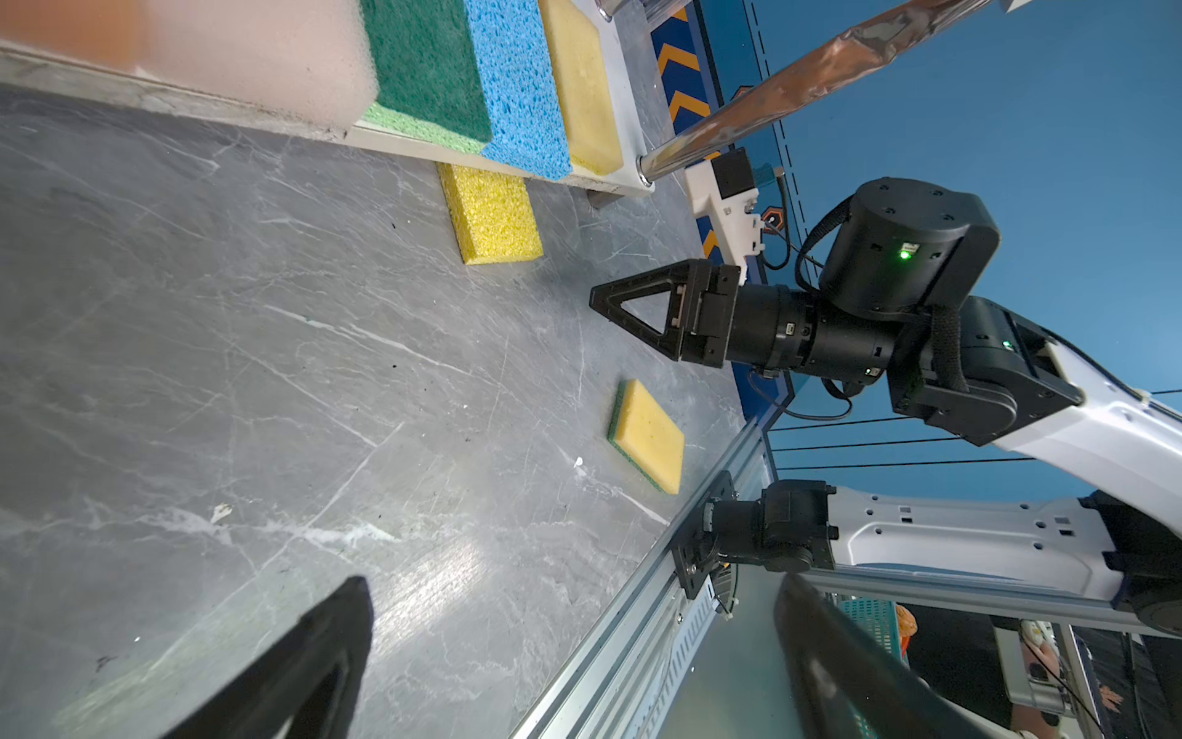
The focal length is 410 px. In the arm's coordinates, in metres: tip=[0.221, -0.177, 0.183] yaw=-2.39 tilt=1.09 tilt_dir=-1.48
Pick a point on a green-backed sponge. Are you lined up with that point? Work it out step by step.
Green-backed sponge: pixel (428, 106)
Where the gripper would land if lowered straight down: (297, 553)
Offset right in the image ≈ -0.006 m, after correcting for the viewing angle (in raw pixels, the point is right of the landing spot)
Offset up in the image ≈ 0.191 m
Image right, in the arm's axes = (cos(yaw), sin(yaw)) = (cos(-2.39), sin(-2.39)) = (-0.731, -0.683)
Image up, in the arm's axes = (-sin(yaw), cos(yaw)) = (0.683, -0.731)
Move = offset right × image right + offset up × image up = -0.006 × (-0.731, -0.683) + 0.191 × (0.683, -0.731) = (0.135, -0.136) m
Goal = tip + move = (0.221, -0.177) + (0.135, -0.136) = (0.356, -0.313) m
Length of the move = √(0.135² + (-0.136)²) = 0.192 m
Lined up (within 0.02 m)? 0.192 ≥ 0.02, so no
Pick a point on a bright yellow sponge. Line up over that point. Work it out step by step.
Bright yellow sponge: pixel (490, 209)
Where the gripper would land if lowered straight down: (297, 553)
Offset right in the image ≈ 0.085 m
Offset up in the image ≈ 0.221 m
Image right, in the arm's axes = (cos(yaw), sin(yaw)) = (cos(-2.39), sin(-2.39)) = (-0.731, -0.683)
Image up, in the arm's axes = (-sin(yaw), cos(yaw)) = (0.683, -0.731)
Move = offset right × image right + offset up × image up = 0.085 × (-0.731, -0.683) + 0.221 × (0.683, -0.731) = (0.089, -0.220) m
Goal = tip + move = (0.221, -0.177) + (0.089, -0.220) = (0.310, -0.397) m
Length of the move = √(0.089² + (-0.220)²) = 0.237 m
Lined up before the move (within 0.02 m)? 0.237 ≥ 0.02, so no
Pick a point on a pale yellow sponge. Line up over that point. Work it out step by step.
Pale yellow sponge: pixel (646, 435)
Where the gripper would land if lowered straight down: (297, 553)
Offset right in the image ≈ 0.299 m
Offset up in the image ≈ 0.084 m
Image right, in the arm's axes = (cos(yaw), sin(yaw)) = (cos(-2.39), sin(-2.39)) = (-0.731, -0.683)
Image up, in the arm's axes = (-sin(yaw), cos(yaw)) = (0.683, -0.731)
Move = offset right × image right + offset up × image up = 0.299 × (-0.731, -0.683) + 0.084 × (0.683, -0.731) = (-0.161, -0.266) m
Goal = tip + move = (0.221, -0.177) + (-0.161, -0.266) = (0.060, -0.443) m
Length of the move = √((-0.161)² + (-0.266)²) = 0.311 m
Lined up before the move (within 0.02 m)? 0.311 ≥ 0.02, so no
